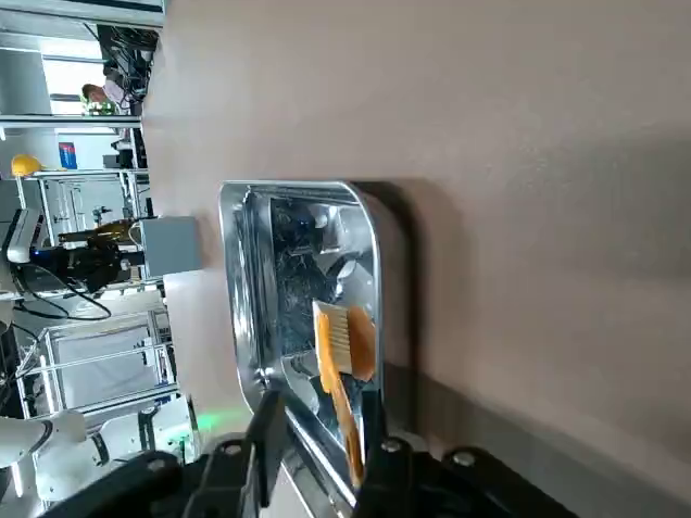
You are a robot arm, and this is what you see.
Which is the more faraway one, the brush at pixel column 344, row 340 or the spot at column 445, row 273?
In terms of distance to the camera, between the brush at pixel column 344, row 340 and the spot at column 445, row 273 the larger belongs to the brush at pixel column 344, row 340.
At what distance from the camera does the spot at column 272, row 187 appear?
The scene depth at the spot at column 272, row 187 is 0.276 metres.
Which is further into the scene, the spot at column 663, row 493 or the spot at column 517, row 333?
Of the spot at column 663, row 493 and the spot at column 517, row 333, the one with the larger depth is the spot at column 517, row 333.
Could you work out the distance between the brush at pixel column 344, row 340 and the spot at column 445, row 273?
The straight-line distance between the brush at pixel column 344, row 340 and the spot at column 445, row 273 is 0.067 metres.
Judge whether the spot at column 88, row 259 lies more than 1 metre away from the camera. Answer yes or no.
no
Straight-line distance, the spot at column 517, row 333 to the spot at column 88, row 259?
The spot at column 517, row 333 and the spot at column 88, row 259 sit about 0.766 metres from each other.
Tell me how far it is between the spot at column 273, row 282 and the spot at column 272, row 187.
The Euclidean distance from the spot at column 273, row 282 to the spot at column 272, row 187 measures 0.094 metres.
